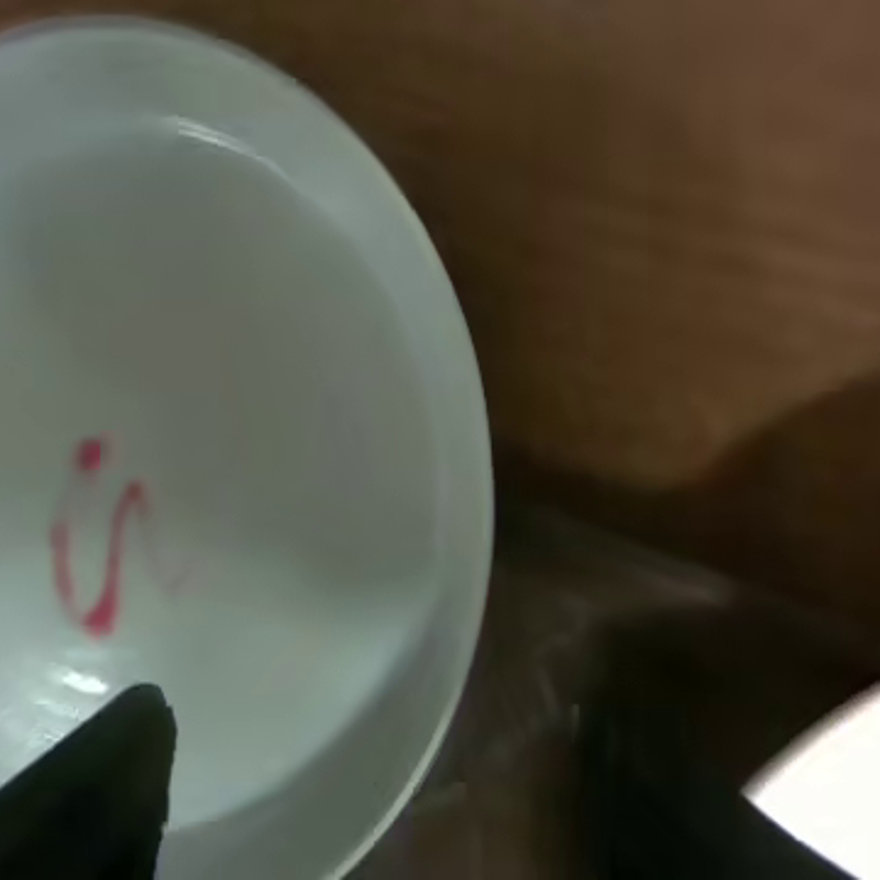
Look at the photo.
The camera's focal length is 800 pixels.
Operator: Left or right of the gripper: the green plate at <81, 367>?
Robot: left
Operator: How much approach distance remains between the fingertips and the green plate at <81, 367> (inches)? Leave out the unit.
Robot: 3.9
